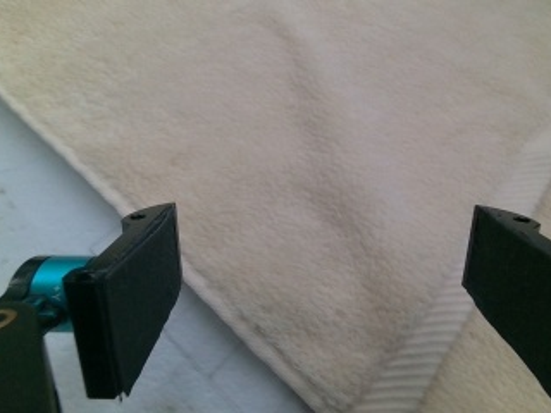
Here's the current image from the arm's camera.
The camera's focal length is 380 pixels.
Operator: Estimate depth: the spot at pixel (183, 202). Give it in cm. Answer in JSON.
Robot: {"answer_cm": 16.4}
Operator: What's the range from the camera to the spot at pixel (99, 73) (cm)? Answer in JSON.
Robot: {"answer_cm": 20.5}
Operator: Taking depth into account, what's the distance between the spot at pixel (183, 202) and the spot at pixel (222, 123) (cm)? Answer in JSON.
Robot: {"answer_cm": 4.8}
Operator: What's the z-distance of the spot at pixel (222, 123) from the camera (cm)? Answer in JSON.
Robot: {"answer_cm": 18.7}
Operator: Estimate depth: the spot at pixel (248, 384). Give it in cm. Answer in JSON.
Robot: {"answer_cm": 12.7}
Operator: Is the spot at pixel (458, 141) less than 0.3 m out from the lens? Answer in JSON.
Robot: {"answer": true}
